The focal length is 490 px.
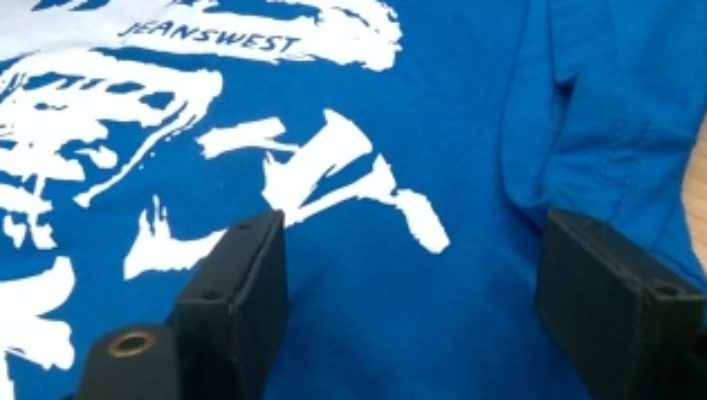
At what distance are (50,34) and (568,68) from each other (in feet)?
0.527

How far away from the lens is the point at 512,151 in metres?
0.126

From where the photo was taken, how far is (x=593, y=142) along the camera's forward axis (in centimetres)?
12.3

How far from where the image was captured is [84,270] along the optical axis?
0.370 feet

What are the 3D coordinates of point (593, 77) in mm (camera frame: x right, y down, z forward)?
(65, -33, 131)

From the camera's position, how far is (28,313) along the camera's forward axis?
0.108 meters

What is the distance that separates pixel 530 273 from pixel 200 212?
0.260 feet

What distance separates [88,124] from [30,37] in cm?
4.8

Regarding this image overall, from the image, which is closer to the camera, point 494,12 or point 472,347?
point 472,347

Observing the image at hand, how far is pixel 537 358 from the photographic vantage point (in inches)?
3.86

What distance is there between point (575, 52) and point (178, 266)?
4.99 inches

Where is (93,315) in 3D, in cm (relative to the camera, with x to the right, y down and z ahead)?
(-5.7, 2.5, 10.7)

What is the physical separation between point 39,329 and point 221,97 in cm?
7.3

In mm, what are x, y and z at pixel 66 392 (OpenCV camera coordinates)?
(-58, 39, 98)

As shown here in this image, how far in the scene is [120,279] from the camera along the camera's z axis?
111 millimetres

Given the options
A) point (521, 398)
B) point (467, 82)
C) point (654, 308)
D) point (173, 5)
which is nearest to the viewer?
point (654, 308)

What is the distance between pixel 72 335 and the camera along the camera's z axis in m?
0.105

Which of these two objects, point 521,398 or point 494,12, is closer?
point 521,398

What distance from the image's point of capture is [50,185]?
126 millimetres

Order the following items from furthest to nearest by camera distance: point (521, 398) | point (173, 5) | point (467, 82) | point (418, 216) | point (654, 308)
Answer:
point (173, 5) → point (467, 82) → point (418, 216) → point (521, 398) → point (654, 308)

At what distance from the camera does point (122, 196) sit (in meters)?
0.123

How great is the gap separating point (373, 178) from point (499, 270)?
3.8cm

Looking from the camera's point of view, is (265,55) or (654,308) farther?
(265,55)
